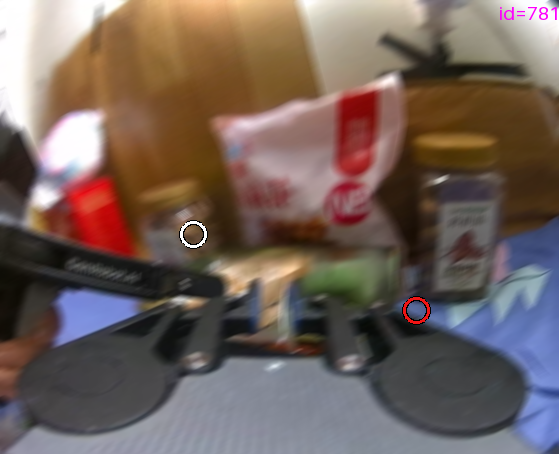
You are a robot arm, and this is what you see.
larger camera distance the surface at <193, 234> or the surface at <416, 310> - the surface at <193, 234>
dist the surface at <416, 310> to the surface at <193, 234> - 0.285 m
